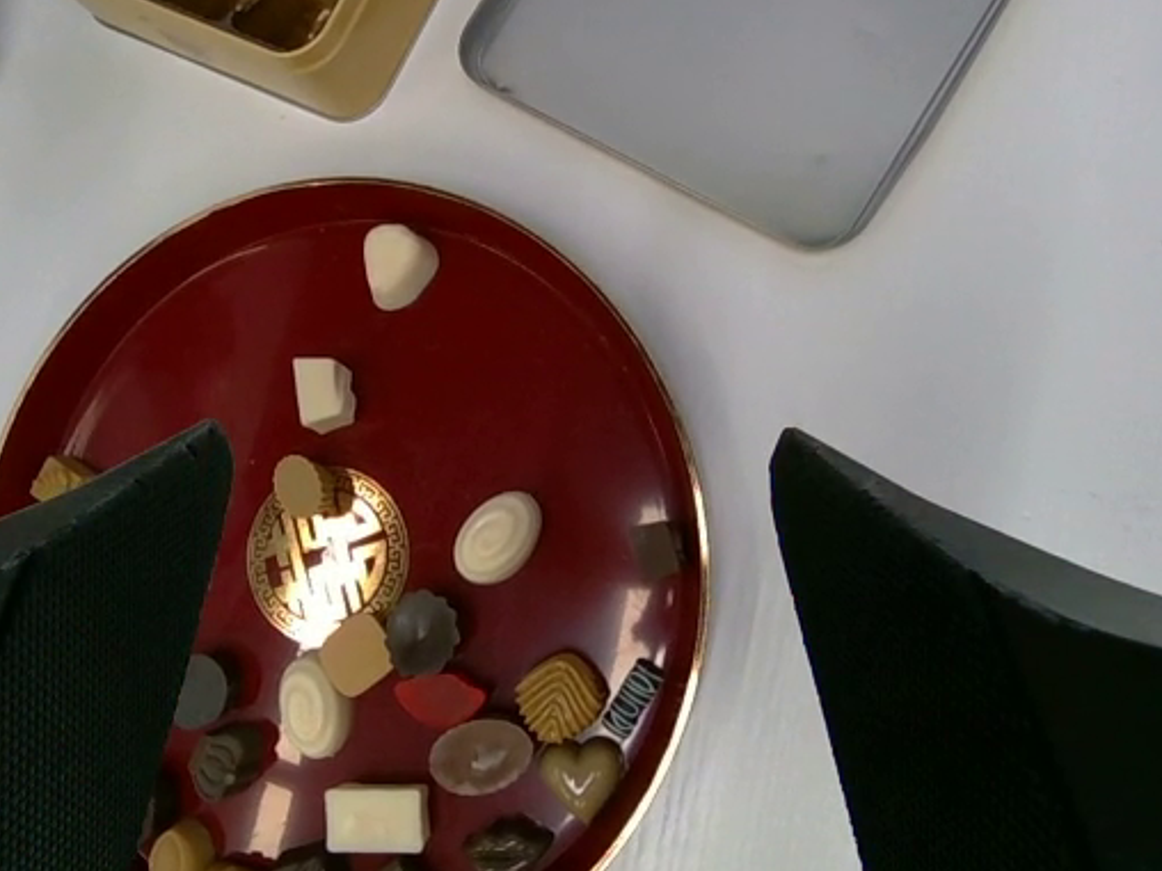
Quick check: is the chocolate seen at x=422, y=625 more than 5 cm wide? no
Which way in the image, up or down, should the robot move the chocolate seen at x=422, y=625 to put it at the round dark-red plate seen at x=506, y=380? up
